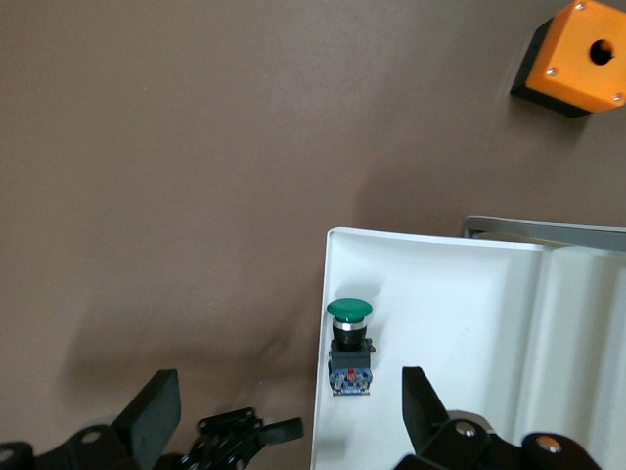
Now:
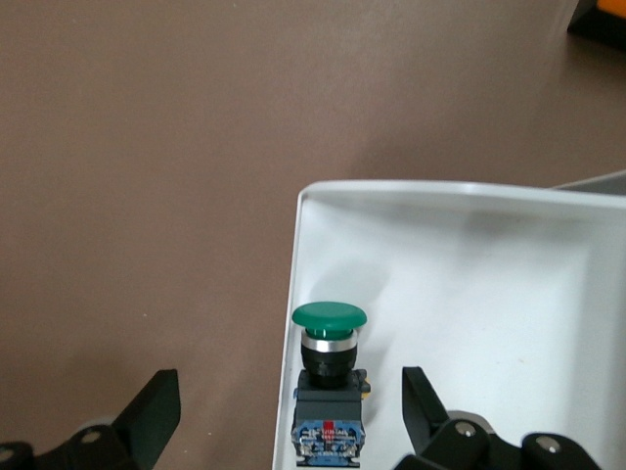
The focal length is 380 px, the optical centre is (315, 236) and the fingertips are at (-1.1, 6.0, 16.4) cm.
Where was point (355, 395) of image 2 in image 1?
[366, 353]
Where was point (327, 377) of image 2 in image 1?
[349, 344]
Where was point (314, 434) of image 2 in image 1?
[342, 377]
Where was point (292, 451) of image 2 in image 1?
[329, 386]
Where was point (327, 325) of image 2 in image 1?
[349, 315]
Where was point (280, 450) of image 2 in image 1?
[320, 385]
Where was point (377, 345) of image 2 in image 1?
[378, 322]
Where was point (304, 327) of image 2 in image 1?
[334, 316]
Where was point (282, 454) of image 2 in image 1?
[321, 387]
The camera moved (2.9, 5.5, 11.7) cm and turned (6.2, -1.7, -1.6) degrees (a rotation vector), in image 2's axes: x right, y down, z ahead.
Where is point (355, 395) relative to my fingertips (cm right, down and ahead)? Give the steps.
Same point in image 1: (366, 353)
Lens distortion: small
Corrected for the turn = (366, 353) rotated by (-6.2, 1.7, 1.6) degrees = (376, 402)
Disparity in x = 376 - 355 = 21 px
Pixels from centre = 376 - 315 = 61 px
Depth = (focal length * move right - pixels from centre * move ahead) / disparity = (380 * 2.9 - 61 * 11.7) / 21 = (1102 - 713.7) / 21 = 388.3 / 21 = 18.5 cm
Right of the camera = (x - centre x) * depth / focal length = (355 - 315) * 18.5 / 380 = 1.9 cm
Down from the camera = (y - centre y) * depth / focal length = (395 - 236) * 18.5 / 380 = 7.7 cm
From the fingertips = (right, down, depth) - fingertips = (1.9, 7.7, 18.5) - (-1.1, 6.0, 16.4) = (3.0, 1.7, 2.1) cm
Between the fingers? no
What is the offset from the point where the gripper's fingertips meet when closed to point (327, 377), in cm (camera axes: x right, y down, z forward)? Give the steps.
Same point in image 1: (349, 344)
Lens distortion: small
Corrected for the turn = (349, 344) rotated by (-6.2, 1.7, 1.6) degrees = (358, 392)
Disparity in x = 358 - 327 = 31 px
Pixels from centre = 358 - 315 = 43 px
Depth = (focal length * move right - pixels from centre * move ahead) / disparity = (380 * 2.9 - 43 * 11.7) / 31 = (1102 - 503.1) / 31 = 598.9 / 31 = 19.3 cm
Right of the camera = (x - centre x) * depth / focal length = (327 - 315) * 19.3 / 380 = 0.6 cm
Down from the camera = (y - centre y) * depth / focal length = (377 - 236) * 19.3 / 380 = 7.2 cm
From the fingertips = (right, down, depth) - fingertips = (0.6, 7.2, 19.3) - (-1.1, 6.0, 16.4) = (1.7, 1.2, 2.9) cm
Between the fingers? no
